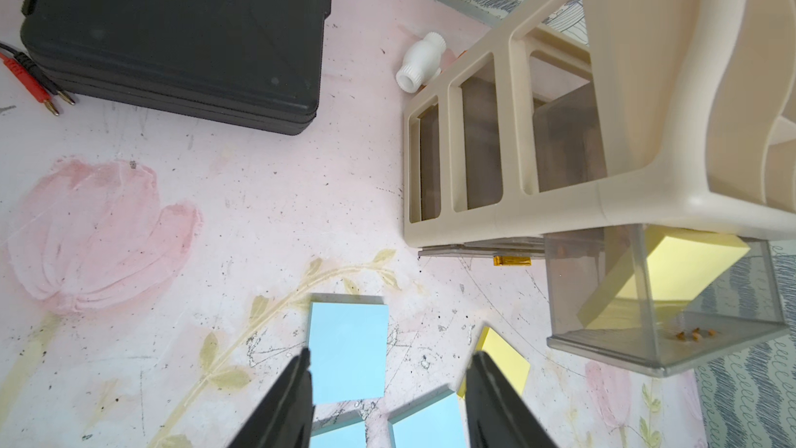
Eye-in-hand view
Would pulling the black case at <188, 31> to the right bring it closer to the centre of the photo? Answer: yes
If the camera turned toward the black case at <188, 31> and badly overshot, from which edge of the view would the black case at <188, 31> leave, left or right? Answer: right
